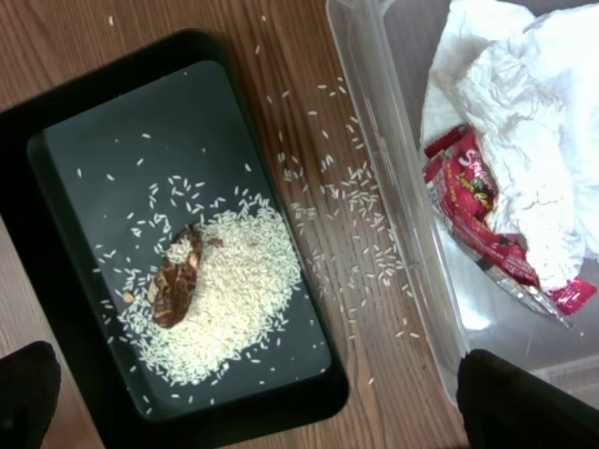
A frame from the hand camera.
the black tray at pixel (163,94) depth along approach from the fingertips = 23.4 cm
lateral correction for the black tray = Left
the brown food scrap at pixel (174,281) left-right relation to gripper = Left
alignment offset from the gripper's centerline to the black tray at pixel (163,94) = Left 6.9 cm, up 2.1 cm
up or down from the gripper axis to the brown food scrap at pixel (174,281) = Down
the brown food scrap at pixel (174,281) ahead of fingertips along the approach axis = 17.4 cm
